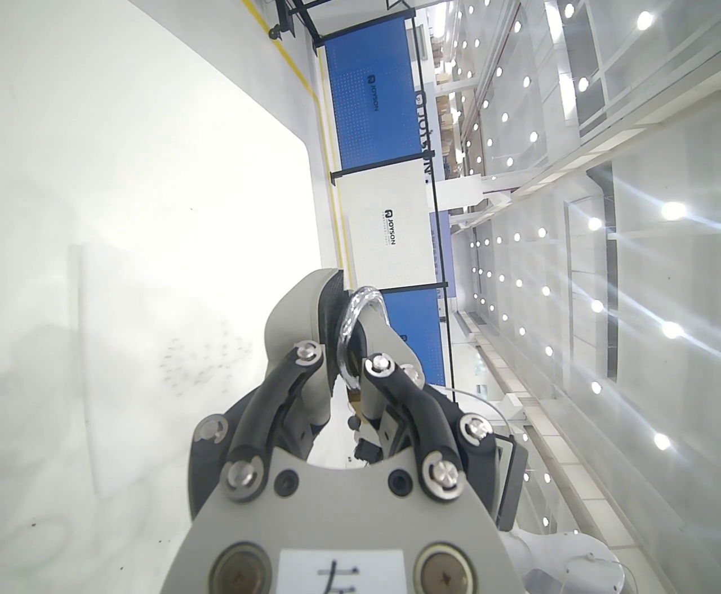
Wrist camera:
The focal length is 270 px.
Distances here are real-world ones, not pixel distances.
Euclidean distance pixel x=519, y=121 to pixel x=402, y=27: 5.72 m.
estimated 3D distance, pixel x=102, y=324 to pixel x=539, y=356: 9.23 m.
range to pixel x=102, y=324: 0.21 m.
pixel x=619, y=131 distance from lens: 4.40 m.
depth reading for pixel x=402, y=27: 2.64 m.
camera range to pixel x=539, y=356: 7.40 m.
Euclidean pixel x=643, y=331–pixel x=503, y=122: 6.08 m.
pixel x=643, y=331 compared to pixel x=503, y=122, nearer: Pixel x=643, y=331.
